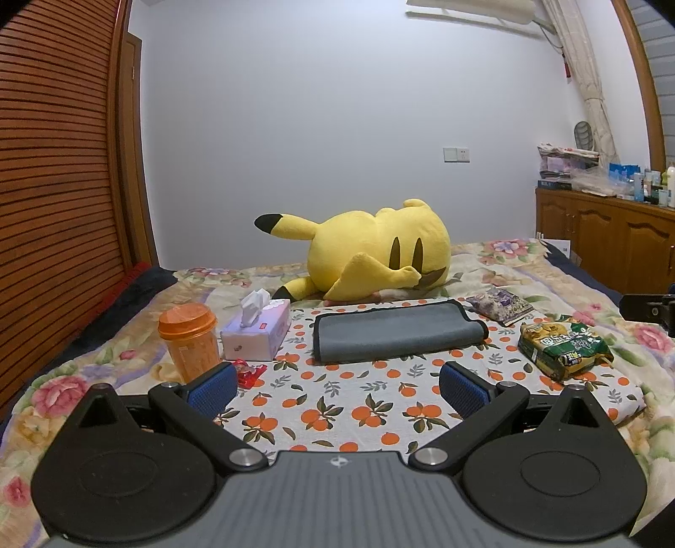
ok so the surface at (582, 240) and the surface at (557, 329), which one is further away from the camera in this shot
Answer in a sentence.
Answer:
Of the surface at (582, 240) and the surface at (557, 329), the one with the larger depth is the surface at (582, 240).
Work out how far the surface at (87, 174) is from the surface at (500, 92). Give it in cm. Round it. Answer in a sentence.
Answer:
As the crow flies, the surface at (87, 174) to the surface at (500, 92) is 221cm.
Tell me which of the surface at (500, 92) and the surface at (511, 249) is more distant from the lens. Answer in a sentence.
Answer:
Out of the surface at (500, 92) and the surface at (511, 249), the one further from the camera is the surface at (500, 92).
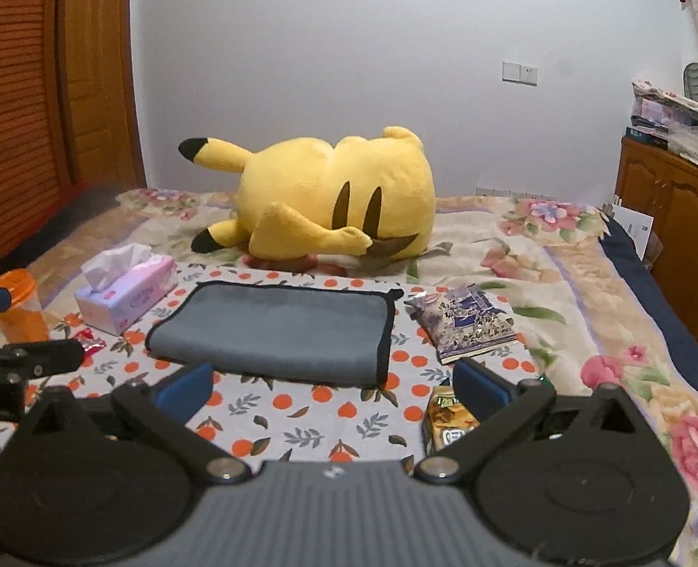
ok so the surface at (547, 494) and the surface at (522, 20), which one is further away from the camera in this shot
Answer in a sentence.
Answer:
Of the surface at (547, 494) and the surface at (522, 20), the one with the larger depth is the surface at (522, 20).
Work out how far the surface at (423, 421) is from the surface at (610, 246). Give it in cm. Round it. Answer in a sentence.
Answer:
As the crow flies, the surface at (423, 421) to the surface at (610, 246) is 73cm.
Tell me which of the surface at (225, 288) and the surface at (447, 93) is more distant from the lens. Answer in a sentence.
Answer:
Out of the surface at (225, 288) and the surface at (447, 93), the one further from the camera is the surface at (447, 93).
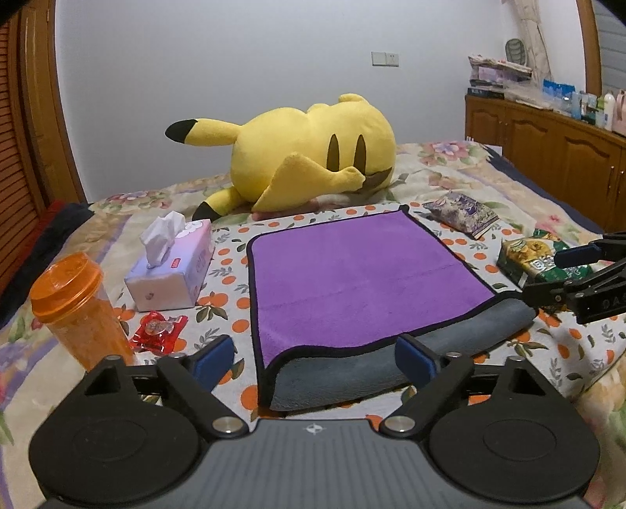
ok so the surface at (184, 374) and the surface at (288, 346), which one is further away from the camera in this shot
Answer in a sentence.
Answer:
Of the surface at (184, 374) and the surface at (288, 346), the one with the larger depth is the surface at (288, 346).
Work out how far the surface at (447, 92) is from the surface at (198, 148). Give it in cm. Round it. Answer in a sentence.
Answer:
As the crow flies, the surface at (447, 92) to the surface at (198, 148) is 159cm.
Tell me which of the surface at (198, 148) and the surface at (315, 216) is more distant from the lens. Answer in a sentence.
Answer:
Out of the surface at (198, 148) and the surface at (315, 216), the one further from the camera is the surface at (198, 148).
